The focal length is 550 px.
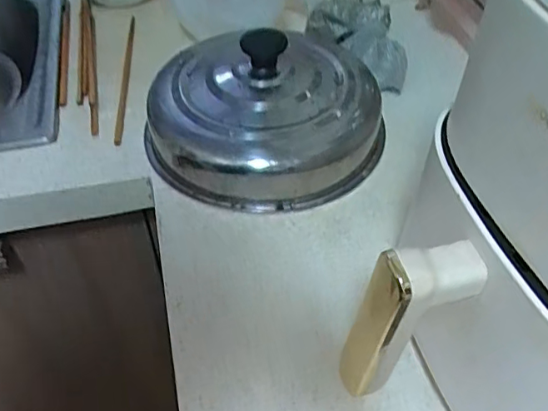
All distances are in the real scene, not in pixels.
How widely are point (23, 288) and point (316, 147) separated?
463 mm

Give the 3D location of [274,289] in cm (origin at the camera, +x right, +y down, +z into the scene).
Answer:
(0.0, 7.4, 48.1)

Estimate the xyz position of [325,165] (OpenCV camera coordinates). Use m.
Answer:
(0.050, -0.039, 0.537)

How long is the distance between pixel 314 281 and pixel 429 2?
0.55 m

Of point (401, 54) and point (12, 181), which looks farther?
point (401, 54)

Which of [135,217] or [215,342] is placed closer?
[215,342]

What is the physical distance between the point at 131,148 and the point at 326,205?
0.24m

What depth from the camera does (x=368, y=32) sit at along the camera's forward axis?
718mm

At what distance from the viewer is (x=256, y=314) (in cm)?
46.6

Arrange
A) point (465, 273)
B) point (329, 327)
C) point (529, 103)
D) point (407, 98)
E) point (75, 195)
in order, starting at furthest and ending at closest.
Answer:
point (407, 98)
point (75, 195)
point (329, 327)
point (465, 273)
point (529, 103)

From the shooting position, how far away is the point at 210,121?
56.6cm

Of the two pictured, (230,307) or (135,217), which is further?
(135,217)

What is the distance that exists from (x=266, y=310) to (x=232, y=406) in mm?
87

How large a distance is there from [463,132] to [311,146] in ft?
0.71

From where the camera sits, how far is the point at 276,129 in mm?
553

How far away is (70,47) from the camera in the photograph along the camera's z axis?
0.71 meters

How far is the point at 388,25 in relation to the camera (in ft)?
2.49

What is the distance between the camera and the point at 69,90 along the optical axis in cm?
70.0

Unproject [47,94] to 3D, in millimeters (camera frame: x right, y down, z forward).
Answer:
(-330, -161, 803)

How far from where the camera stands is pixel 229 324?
0.46 meters

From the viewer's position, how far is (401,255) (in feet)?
0.98

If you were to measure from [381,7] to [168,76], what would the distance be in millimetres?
329

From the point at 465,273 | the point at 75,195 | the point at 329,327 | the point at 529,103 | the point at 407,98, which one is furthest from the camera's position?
the point at 407,98
